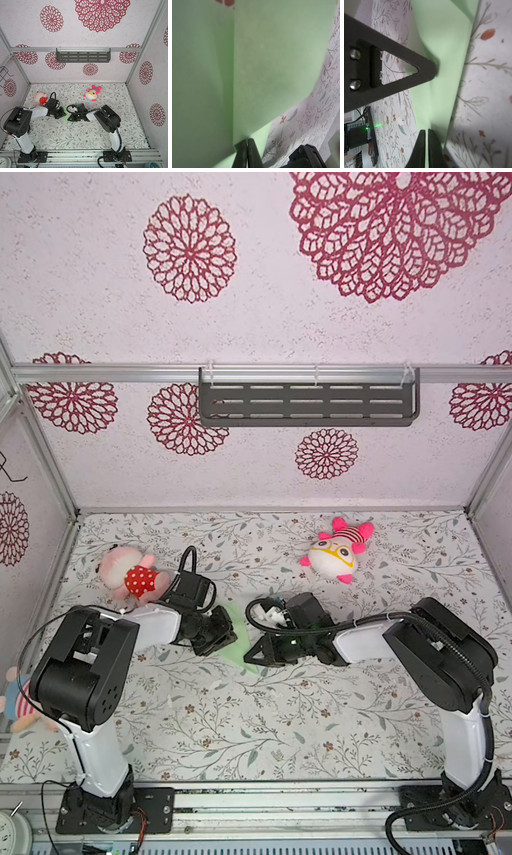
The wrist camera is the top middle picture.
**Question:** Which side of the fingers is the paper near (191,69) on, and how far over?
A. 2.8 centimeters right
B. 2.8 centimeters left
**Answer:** B.

